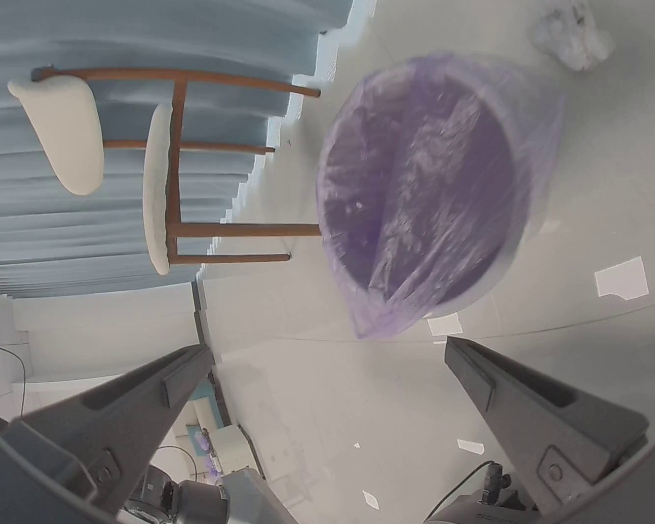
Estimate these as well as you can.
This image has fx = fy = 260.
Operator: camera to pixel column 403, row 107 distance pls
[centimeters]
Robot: Pixel column 403, row 107 sits about 22.0 centimeters away.
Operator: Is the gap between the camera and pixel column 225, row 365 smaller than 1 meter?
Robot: no
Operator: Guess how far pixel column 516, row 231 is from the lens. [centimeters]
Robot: It's 13.4 centimeters away.
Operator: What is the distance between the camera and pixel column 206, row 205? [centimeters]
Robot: 131.1 centimeters, roughly.
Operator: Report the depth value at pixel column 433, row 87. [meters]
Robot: Somewhere near 0.158 meters.
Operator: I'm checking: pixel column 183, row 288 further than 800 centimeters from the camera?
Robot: no
